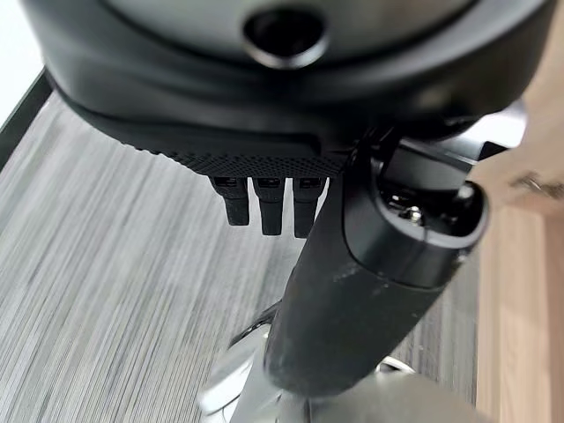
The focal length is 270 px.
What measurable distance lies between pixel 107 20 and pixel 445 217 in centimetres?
7.6

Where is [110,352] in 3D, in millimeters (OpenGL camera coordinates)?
(-347, -244, -504)

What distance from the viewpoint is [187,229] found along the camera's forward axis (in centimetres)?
58.2

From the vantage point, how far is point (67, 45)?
0.043 metres

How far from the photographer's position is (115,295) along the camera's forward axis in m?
0.531

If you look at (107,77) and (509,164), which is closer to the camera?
(107,77)

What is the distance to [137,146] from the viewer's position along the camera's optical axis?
0.206 feet

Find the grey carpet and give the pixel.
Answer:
(106, 264)

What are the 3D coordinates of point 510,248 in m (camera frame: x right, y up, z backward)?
(0.462, -0.054, -0.572)

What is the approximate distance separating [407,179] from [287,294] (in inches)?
2.55

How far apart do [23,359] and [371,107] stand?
72.9cm

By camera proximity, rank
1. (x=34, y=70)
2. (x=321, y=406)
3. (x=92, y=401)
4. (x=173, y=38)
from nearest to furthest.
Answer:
(x=173, y=38) < (x=321, y=406) < (x=92, y=401) < (x=34, y=70)

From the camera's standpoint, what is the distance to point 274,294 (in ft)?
1.835

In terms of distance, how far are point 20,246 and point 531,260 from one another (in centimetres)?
105.8

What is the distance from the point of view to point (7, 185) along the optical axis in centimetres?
56.8

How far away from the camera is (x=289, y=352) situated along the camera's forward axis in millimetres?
104

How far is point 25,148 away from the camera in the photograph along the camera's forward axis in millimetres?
596

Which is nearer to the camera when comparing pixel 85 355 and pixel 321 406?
pixel 321 406
